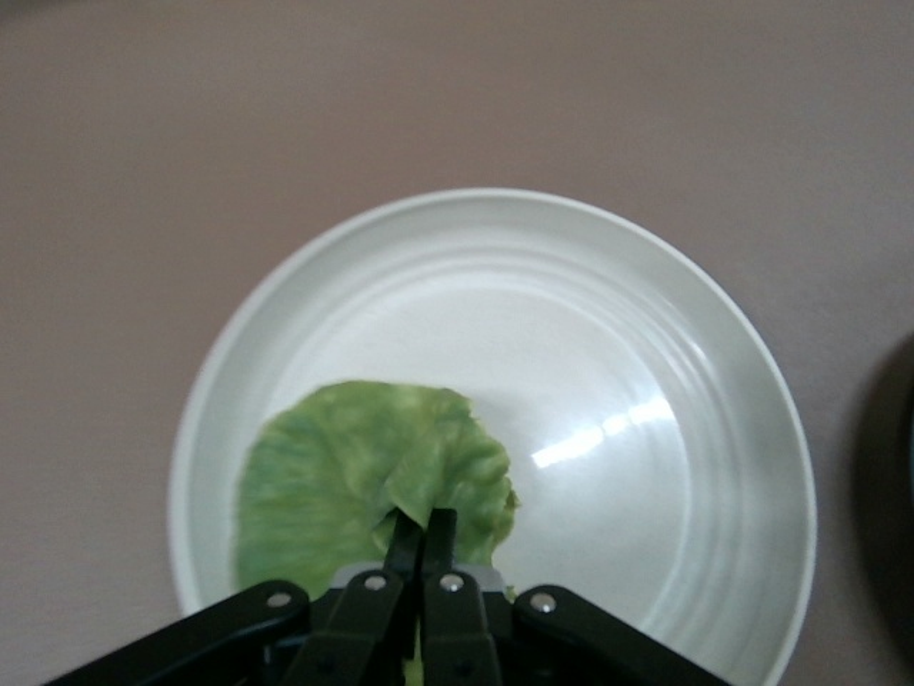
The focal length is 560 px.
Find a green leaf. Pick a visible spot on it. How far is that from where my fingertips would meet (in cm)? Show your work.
Where the fingertips would meet: at (426, 558), depth ≈ 16.4 cm
Green leaf: at (342, 472), depth ≈ 16.0 cm
Ahead = object depth - fingertip depth = 16.0 - 16.4 = -0.4 cm
Right of the fingertips ≈ -2.4 cm
Down from the fingertips ≈ -2.7 cm
Straight-line distance = √(ahead² + right² + down²) = √((-0.4)² + (-2.4)² + (-2.7)²) = 3.6 cm
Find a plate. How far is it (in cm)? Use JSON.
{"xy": [641, 372], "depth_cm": 20.1}
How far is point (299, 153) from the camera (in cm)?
24.7
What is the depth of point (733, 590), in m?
0.169
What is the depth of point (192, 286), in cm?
22.4
